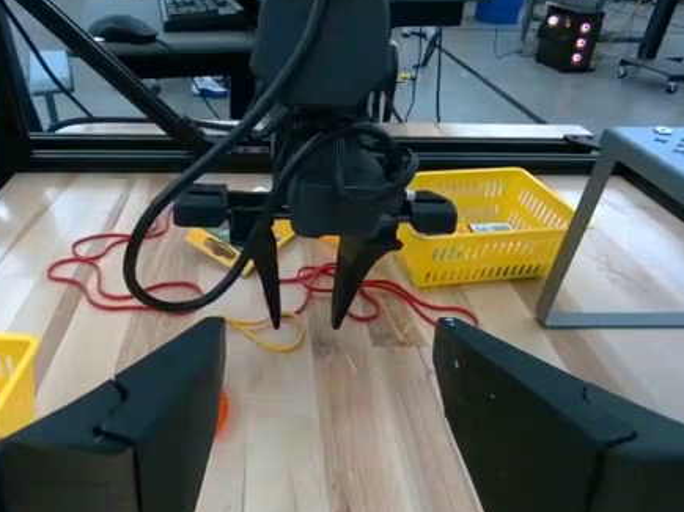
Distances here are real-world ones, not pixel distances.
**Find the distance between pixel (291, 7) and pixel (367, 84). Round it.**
5 centimetres

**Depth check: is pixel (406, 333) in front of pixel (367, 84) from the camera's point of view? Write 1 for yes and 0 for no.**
0

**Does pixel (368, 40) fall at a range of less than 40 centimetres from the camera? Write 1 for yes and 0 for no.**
1

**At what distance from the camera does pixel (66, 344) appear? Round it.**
34 centimetres

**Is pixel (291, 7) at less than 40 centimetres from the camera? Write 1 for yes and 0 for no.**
1

